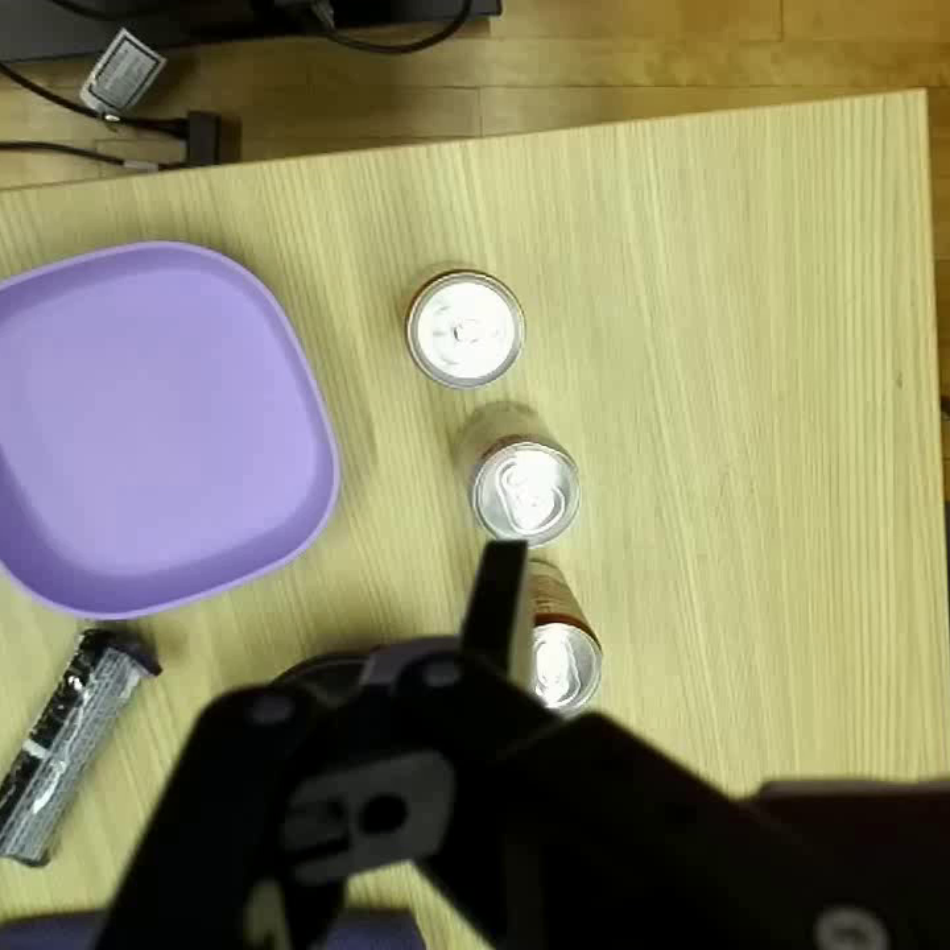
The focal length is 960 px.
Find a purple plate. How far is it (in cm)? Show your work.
Position in the image: (133, 424)
Endpoints: (62, 260), (198, 599)
Size in the image = sqrt((198 - 62)^2 + (599 - 260)^2) = 365 px
Real size ≈ 18.7 cm
Distance = focal length * real size / size in the image = 960 * 18.7 / 365 = 49.2 cm
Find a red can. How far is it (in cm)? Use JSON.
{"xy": [565, 665], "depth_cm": 49.7}
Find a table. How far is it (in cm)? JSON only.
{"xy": [760, 436], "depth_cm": 60.6}
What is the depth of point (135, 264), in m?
0.493
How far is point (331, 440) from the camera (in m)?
0.517
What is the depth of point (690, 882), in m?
0.076
